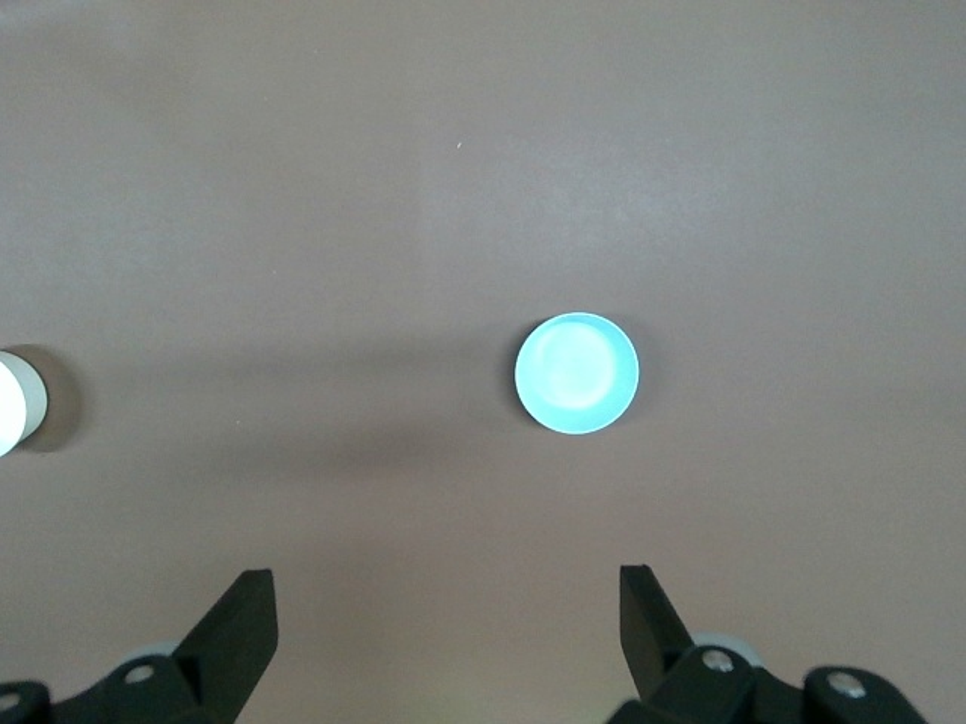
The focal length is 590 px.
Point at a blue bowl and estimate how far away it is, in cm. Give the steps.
Location: (577, 373)
Edge pixels: (520, 401), (632, 345)
Size in the image = √((632 - 520)² + (401 - 345)²) = 125 px
Actual size ≈ 12.5 cm
Distance from the camera = focal length · actual size / size in the image = 590 · 12.5 / 125 = 59.0 cm
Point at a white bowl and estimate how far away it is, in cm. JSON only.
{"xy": [11, 401], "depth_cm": 56.7}
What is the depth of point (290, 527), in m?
0.648
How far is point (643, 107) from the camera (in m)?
0.568
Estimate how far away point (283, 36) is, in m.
0.567
